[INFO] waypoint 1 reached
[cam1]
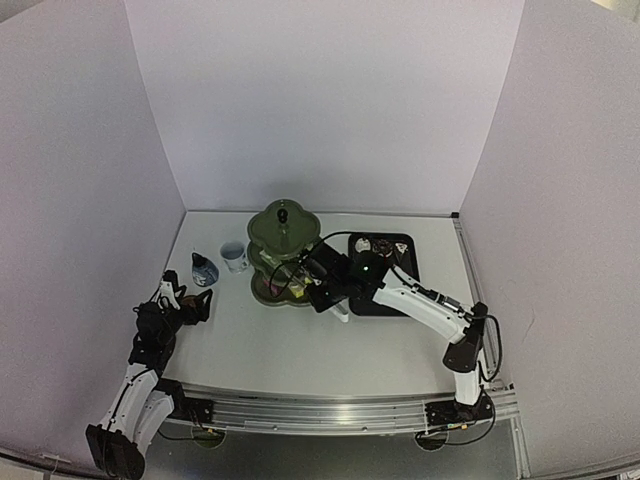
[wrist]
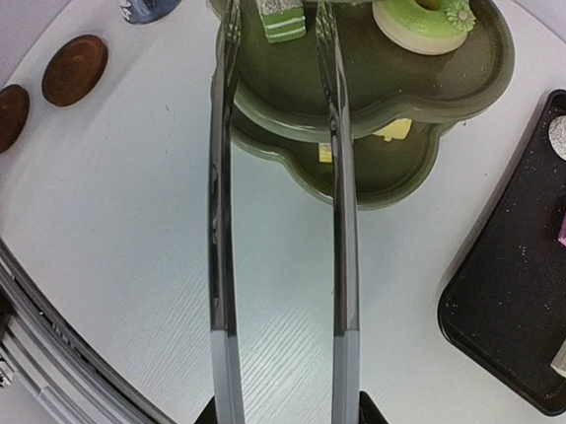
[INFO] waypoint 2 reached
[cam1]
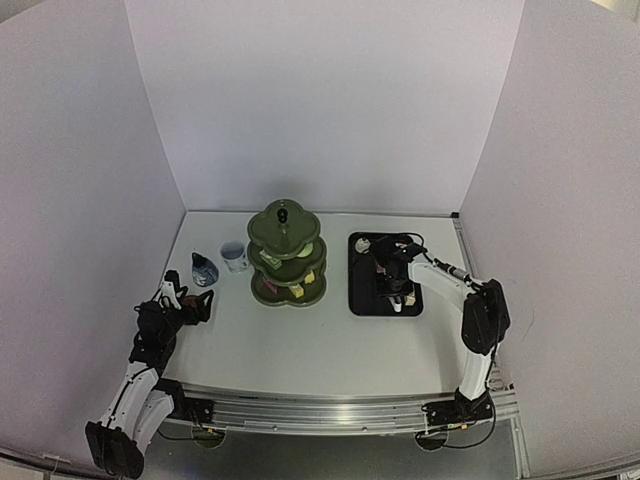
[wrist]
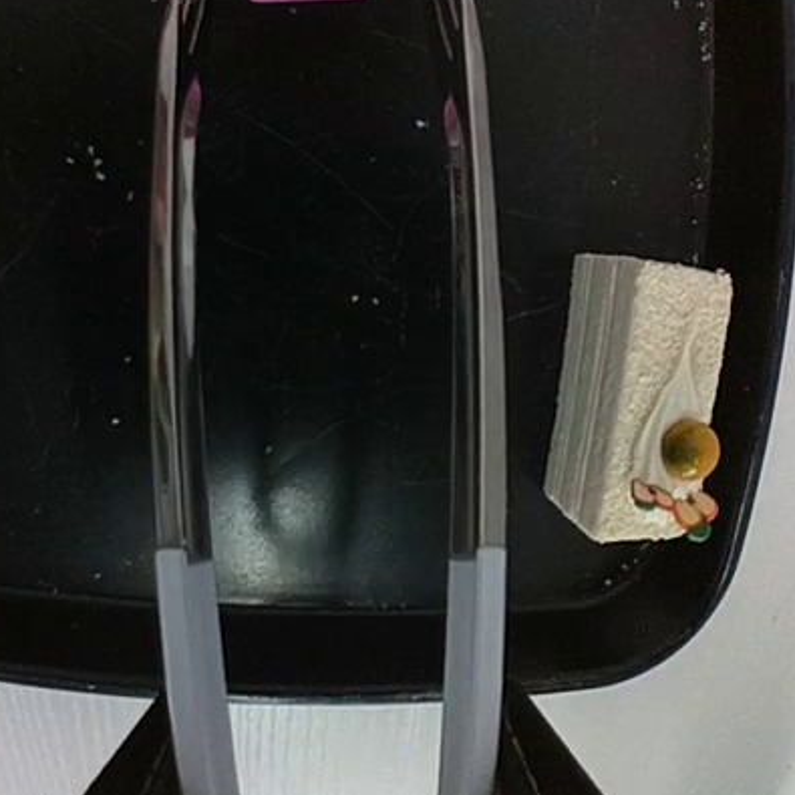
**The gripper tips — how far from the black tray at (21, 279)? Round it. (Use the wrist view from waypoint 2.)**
12 cm

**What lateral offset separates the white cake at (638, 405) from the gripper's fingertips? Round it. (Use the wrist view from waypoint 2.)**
7 cm right

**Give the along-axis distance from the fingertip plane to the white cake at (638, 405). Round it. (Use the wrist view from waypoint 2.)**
6 cm

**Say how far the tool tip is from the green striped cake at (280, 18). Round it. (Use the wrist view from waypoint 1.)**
21 cm

